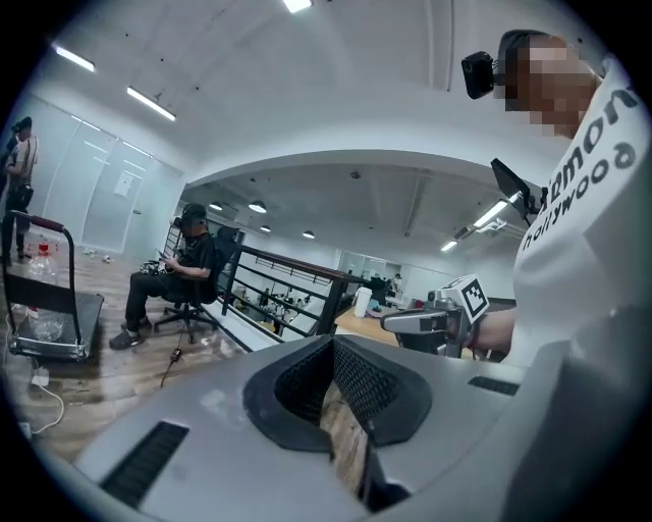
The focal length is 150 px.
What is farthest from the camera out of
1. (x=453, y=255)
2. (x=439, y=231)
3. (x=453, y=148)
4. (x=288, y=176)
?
(x=453, y=255)

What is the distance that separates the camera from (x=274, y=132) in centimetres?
184.6

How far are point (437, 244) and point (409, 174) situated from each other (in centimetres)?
407.0

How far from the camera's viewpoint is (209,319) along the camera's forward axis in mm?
1407

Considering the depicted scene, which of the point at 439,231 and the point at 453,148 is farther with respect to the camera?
the point at 439,231

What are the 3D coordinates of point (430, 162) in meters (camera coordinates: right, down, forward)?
(0.912, -0.885, 1.114)

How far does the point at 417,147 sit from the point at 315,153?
102.8 centimetres

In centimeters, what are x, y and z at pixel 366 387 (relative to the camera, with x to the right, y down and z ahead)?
(2.0, 7.0, 6.9)

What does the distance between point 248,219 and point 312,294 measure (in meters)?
7.09

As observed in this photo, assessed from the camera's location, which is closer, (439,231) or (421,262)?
(439,231)

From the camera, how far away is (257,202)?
4.04 meters

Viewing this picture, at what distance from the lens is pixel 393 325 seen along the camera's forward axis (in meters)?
0.23

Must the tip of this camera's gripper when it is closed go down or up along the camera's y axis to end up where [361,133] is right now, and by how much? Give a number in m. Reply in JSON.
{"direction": "up", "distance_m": 1.363}

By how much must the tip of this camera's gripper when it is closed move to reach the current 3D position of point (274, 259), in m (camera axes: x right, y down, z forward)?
(-0.559, -0.059, 1.379)

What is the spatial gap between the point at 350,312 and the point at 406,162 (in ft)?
4.70

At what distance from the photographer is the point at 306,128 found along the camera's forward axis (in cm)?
160.4

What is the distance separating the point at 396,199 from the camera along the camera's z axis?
12.814 ft

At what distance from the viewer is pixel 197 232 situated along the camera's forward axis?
1119mm

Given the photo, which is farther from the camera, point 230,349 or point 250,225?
point 250,225

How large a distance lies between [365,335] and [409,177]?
11.628ft

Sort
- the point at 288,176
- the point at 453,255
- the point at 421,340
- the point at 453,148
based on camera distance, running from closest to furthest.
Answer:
the point at 421,340, the point at 453,148, the point at 288,176, the point at 453,255

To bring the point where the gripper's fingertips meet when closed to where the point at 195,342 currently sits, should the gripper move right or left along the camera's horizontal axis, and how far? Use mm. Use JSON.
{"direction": "left", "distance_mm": 1272}

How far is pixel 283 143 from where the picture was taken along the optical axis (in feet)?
5.57

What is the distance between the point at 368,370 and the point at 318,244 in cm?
698.1

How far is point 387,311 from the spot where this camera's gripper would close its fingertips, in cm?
155.9

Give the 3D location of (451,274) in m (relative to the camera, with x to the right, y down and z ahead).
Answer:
(4.951, 0.600, 5.291)

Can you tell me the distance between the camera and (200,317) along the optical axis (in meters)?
1.31
